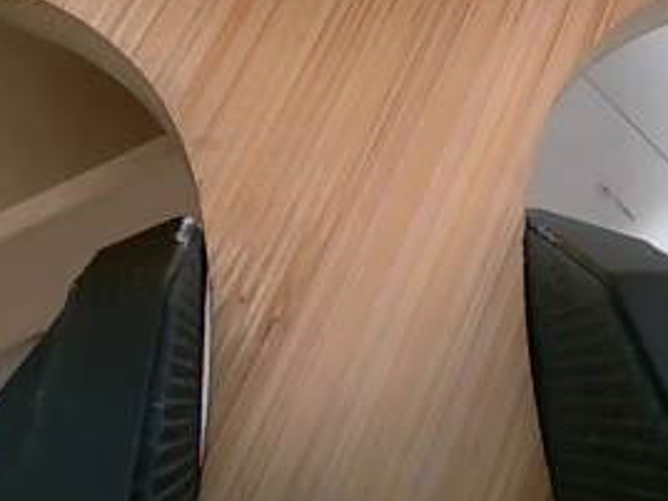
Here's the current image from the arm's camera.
Q: What is the depth value of the spot at <464, 290> (centimeters)? Use a full sentence.
A: The depth of the spot at <464, 290> is 9.4 cm.
Q: I need the actual distance from the spot at <464, 290> to the spot at <385, 347>, not the on-screen one. Answer in centimeters. Use a full sentence.
A: From the spot at <464, 290> to the spot at <385, 347> it is 0.9 cm.
Q: The spot at <203, 163> is how far from the camera (centimeters)? Use a full sentence.
A: The camera is separated from the spot at <203, 163> by 9.8 cm.
Q: In this picture, how far from the camera is the spot at <385, 347> (centimeters)? Use a full sentence.
A: The photo places the spot at <385, 347> at a depth of 9.2 cm.
Q: 4.5 cm: is the spot at <292, 43> farther than that from the camera?
A: yes
Q: At what distance from the camera does the spot at <482, 215> appear (centimeters)? Use a full sentence.
A: The distance between the lens and the spot at <482, 215> is 9.7 cm.
